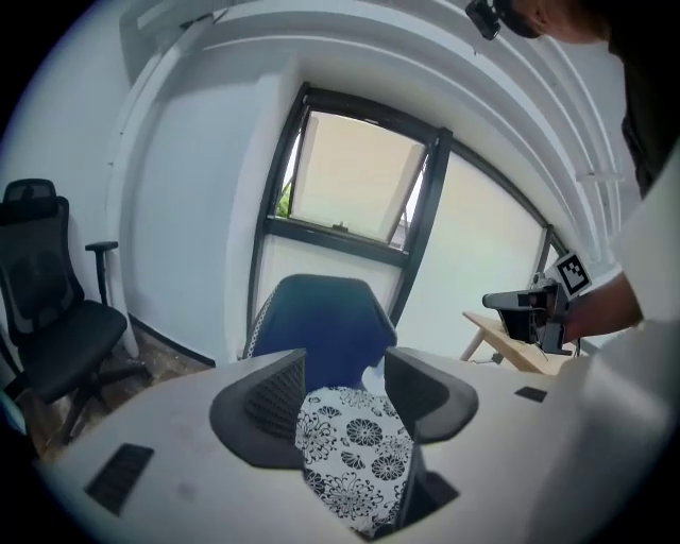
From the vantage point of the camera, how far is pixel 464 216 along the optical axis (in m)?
0.913

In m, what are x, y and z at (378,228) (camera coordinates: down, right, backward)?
(-0.321, 0.278, -1.163)

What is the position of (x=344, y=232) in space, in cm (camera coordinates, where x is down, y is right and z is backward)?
(-29.4, 2.3, -116.7)

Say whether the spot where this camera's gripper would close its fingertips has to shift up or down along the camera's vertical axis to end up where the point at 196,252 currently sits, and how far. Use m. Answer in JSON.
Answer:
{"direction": "up", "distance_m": 0.138}

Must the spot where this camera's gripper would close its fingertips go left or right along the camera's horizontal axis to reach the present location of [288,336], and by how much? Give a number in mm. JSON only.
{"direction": "left", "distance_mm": 133}

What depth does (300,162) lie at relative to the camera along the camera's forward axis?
91.0 centimetres

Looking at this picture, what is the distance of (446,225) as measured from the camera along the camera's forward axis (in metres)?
0.921

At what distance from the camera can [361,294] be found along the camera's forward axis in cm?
47.7

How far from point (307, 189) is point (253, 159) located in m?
0.505

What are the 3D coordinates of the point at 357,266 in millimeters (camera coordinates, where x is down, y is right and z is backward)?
(-34, 97, -974)

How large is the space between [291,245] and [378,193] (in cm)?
67.8

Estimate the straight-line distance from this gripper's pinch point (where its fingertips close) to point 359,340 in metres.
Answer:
0.390

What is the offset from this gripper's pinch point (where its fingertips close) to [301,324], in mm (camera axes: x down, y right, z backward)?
(76, -106, -263)

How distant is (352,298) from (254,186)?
0.658 m

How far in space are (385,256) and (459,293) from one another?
715mm

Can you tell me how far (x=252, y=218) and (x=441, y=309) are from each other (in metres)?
1.370

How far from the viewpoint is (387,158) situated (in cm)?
89.0

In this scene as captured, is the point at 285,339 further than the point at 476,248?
No

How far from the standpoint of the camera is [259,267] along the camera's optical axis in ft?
2.902

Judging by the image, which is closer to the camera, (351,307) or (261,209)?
(351,307)

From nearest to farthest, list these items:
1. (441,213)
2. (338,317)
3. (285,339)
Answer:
1. (285,339)
2. (338,317)
3. (441,213)

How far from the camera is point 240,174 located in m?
0.497

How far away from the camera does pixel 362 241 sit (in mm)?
896

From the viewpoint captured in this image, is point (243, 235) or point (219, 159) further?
point (243, 235)

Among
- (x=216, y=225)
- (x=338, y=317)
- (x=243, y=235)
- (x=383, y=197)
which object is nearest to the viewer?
(x=338, y=317)

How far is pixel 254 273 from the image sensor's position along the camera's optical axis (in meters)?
0.846

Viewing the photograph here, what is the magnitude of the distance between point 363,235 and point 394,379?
1169 mm
